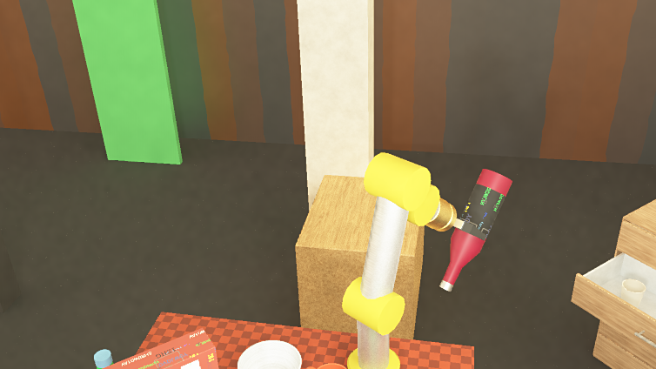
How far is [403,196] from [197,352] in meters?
0.454

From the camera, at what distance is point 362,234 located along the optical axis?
2.606 metres

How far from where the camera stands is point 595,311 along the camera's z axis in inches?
91.25

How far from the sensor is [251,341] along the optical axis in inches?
61.67

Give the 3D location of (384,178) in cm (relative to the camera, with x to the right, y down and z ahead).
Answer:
(10.7, -1.1, 124.7)

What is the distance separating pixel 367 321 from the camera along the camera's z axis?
133.0 cm

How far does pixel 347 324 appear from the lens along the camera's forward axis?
2.709m

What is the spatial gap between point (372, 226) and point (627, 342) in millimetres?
1704

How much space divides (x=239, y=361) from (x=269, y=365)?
0.263 feet

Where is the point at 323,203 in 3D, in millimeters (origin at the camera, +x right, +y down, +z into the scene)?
(-20, 80, 2818)

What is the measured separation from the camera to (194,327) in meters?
1.615

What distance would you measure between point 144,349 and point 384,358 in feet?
1.861

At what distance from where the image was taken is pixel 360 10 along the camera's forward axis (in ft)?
8.590

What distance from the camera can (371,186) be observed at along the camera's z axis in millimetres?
1274

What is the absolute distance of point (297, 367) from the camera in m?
1.452

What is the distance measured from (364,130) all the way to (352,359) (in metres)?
1.556

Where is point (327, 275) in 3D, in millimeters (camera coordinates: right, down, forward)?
(-2, 356, 2602)

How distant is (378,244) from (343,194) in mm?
1582
